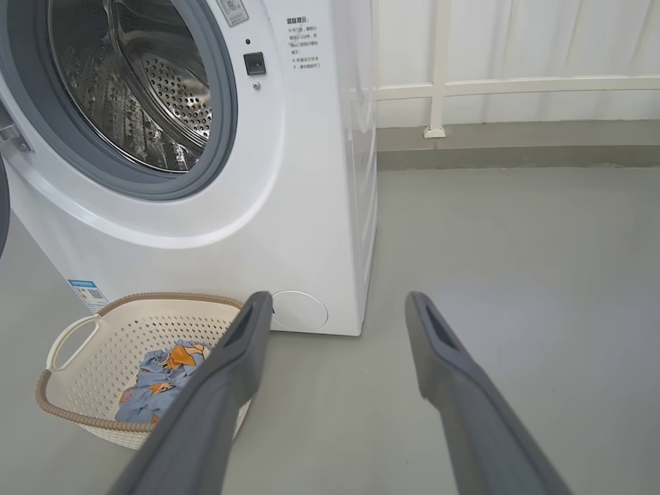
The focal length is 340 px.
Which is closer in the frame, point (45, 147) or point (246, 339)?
point (246, 339)

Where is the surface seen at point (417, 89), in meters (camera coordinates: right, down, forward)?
(0.273, -0.492, 1.056)

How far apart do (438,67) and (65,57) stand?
946 mm

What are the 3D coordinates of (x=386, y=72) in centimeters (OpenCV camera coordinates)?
(18.5, -57.2, 110.5)

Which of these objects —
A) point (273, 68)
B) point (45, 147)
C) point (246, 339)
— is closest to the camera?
point (246, 339)

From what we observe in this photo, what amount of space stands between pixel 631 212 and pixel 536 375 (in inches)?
23.08

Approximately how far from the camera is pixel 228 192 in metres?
0.46

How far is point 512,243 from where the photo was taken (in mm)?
767

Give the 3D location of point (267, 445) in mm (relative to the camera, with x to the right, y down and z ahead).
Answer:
(-87, 276, 472)

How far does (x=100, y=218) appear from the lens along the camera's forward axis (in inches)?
20.76

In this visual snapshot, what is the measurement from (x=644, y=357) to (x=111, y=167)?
854 mm

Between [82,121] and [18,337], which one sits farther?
[18,337]

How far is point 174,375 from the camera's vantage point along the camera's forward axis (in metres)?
0.49

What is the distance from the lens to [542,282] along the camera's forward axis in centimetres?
66.1

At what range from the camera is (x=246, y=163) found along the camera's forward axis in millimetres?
430

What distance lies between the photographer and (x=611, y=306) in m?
0.59

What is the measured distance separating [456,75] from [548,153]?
37.6cm

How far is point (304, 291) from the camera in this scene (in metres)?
0.53

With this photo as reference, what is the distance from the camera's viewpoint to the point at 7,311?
30.67 inches

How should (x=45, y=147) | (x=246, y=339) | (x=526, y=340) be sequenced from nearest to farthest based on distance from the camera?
(x=246, y=339) < (x=45, y=147) < (x=526, y=340)

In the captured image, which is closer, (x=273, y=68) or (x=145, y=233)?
(x=273, y=68)

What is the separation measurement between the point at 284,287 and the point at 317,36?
345 millimetres

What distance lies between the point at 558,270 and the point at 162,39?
85.3 centimetres
